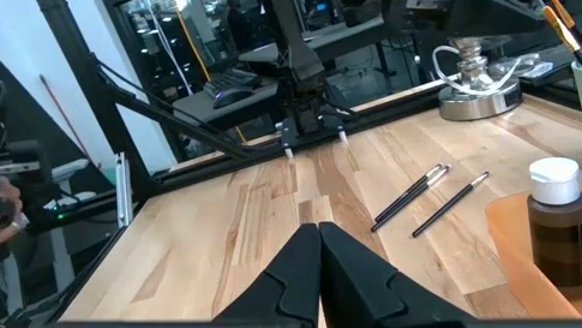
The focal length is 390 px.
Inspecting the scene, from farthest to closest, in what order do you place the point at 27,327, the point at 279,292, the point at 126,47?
1. the point at 126,47
2. the point at 27,327
3. the point at 279,292

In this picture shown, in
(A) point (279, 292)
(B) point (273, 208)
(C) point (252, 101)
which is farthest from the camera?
(C) point (252, 101)

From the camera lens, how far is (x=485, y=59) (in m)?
0.627

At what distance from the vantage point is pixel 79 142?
3344 mm

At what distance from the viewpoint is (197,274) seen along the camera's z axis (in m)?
0.467

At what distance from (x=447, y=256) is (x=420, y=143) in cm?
28.4

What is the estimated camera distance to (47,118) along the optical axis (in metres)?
2.840

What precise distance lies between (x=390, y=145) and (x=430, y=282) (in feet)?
1.100

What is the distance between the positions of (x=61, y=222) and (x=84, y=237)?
1.652 feet

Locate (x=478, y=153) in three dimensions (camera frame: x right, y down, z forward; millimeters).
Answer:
(249, -14, 520)

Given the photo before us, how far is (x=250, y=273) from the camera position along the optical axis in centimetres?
43.4

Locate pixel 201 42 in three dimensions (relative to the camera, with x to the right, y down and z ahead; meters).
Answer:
(-0.823, -1.105, 3.555)

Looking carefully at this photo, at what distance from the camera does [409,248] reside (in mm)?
386

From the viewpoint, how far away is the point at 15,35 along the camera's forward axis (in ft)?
9.993

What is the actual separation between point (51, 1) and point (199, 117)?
0.508m

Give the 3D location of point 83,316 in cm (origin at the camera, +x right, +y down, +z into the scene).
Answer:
(-25.0, 18.3, 46.0)

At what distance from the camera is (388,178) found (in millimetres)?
537

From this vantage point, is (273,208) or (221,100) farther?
(221,100)

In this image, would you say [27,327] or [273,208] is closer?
[27,327]

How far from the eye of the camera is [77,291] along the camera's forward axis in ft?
1.718

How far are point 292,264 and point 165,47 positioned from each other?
3.740m

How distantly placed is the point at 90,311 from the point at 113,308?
0.034 m
